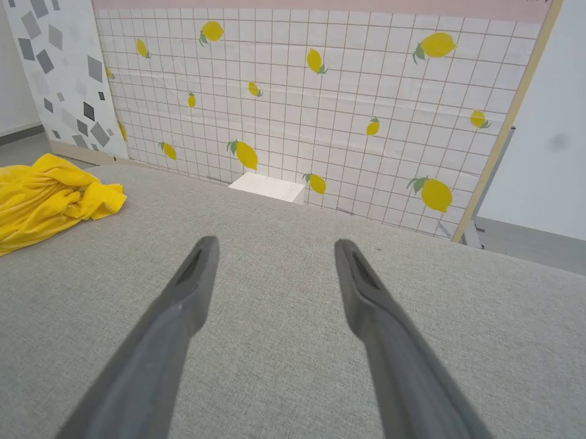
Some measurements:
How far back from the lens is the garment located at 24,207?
Estimated at 31.1 centimetres.
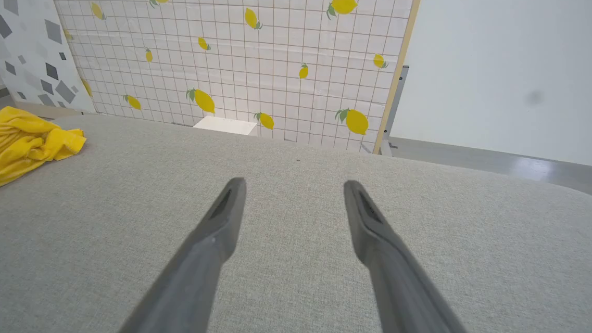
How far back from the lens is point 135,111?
Estimated at 110.6 centimetres.
